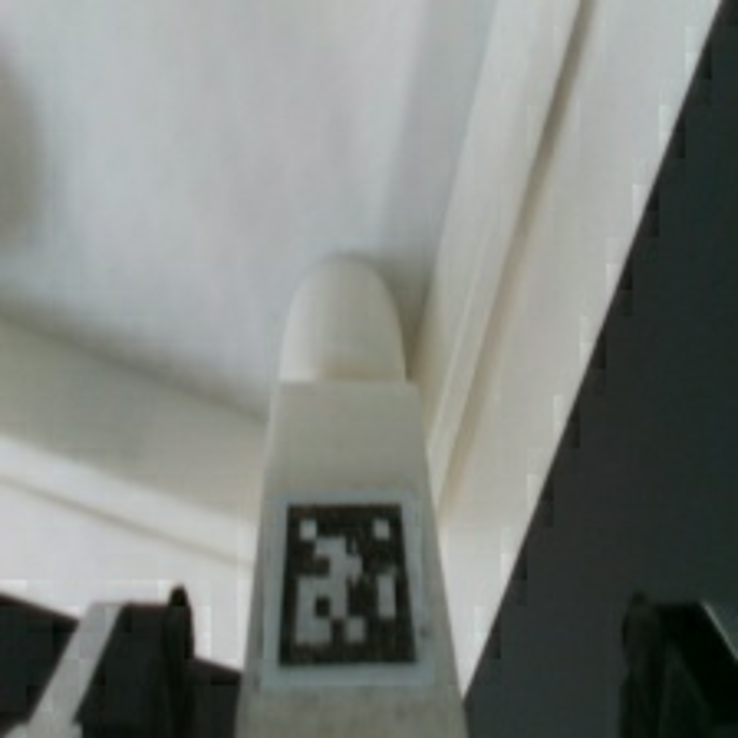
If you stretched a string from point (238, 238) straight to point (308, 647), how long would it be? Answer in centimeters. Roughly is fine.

Around 7 cm, point to point.

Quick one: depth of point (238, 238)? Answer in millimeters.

Close to 132 mm.

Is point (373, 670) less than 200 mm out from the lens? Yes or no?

yes

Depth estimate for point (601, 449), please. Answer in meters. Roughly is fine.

It's about 0.16 m away.

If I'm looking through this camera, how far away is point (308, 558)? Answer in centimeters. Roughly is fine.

8 cm or so.

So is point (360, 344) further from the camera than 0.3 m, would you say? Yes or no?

no

